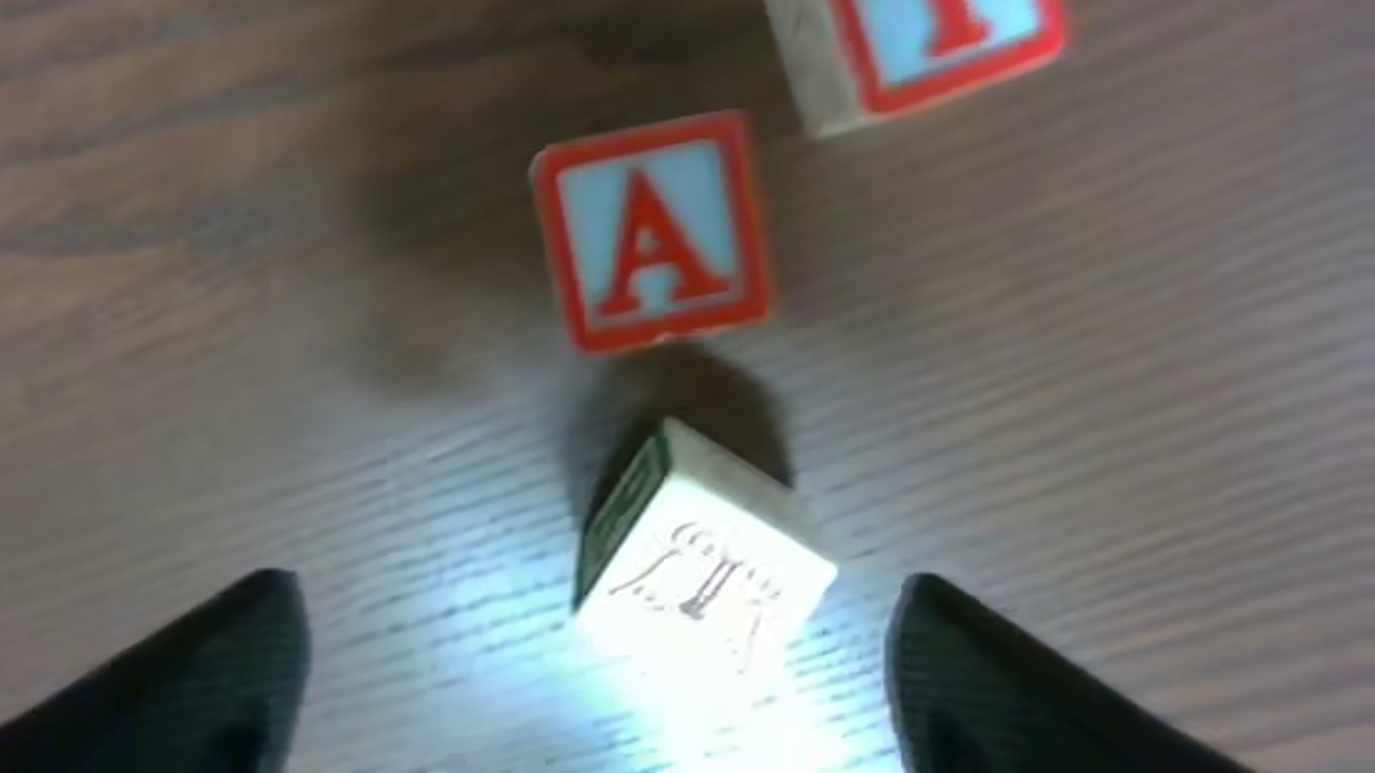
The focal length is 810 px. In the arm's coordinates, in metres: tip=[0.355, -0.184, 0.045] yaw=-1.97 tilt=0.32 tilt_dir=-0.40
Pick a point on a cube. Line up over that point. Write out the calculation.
Cube: at (709, 574)
Going straight down, the gripper lands at: (585, 470)
Offset right in the image: about 0.019 m
Offset up in the image: about -0.006 m
Image right, in the arm's axes = (cos(yaw), sin(yaw)) = (cos(-1.97), sin(-1.97)) = (-0.389, -0.921)
Image up, in the arm's axes = (-sin(yaw), cos(yaw)) = (0.921, -0.389)
Move = offset right * image right + offset up * image up = 0.019 * (-0.389, -0.921) + (-0.006) * (0.921, -0.389) = (-0.013, -0.015) m
Target = tip + move = (0.355, -0.184) + (-0.013, -0.015) = (0.342, -0.199) m
Distance to move = sqrt((-0.013)^2 + (-0.015)^2) = 0.01985 m
Lined up to begin with (within 0.02 m)? 0.01985 < 0.02, so yes
